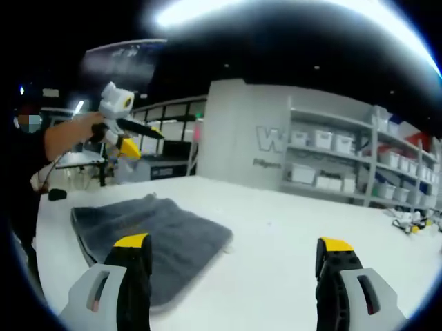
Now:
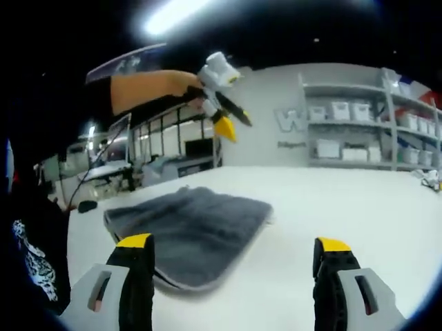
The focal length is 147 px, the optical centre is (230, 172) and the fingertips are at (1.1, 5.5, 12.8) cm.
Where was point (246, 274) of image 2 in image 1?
[195, 301]
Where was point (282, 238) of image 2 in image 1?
[238, 268]
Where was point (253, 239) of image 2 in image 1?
[207, 267]
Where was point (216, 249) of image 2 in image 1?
[170, 271]
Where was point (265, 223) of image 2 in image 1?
[222, 252]
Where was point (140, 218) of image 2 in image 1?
[104, 224]
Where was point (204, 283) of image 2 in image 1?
[157, 305]
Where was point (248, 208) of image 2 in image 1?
[208, 233]
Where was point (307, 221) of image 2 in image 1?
[266, 252]
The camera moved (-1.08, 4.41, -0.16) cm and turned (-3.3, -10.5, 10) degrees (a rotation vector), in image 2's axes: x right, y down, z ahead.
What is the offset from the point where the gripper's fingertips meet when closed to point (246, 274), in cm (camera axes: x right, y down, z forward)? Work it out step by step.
In image 1: (195, 301)
Lens distortion: too large to triangulate
Depth by eye ≈ 15.9 cm
Right of the camera ≈ 2.0 cm
Down from the camera ≈ 13.5 cm
Offset = (right, down, depth) − fingertips = (2.0, 13.5, 15.9) − (1.1, 5.5, 12.8) = (0.9, 8.0, 3.1) cm
If I closed now, would that point be between the fingertips? no
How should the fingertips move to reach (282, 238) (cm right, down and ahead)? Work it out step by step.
In image 1: (238, 268)
Lens distortion: too large to triangulate
Depth by eye ≈ 23.0 cm
Right of the camera ≈ 9.1 cm
Down from the camera ≈ 11.8 cm
Offset = (right, down, depth) − fingertips = (9.1, 11.8, 23.0) − (1.1, 5.5, 12.8) = (8.0, 6.3, 10.2) cm
If I closed now, would that point be between the fingertips? no
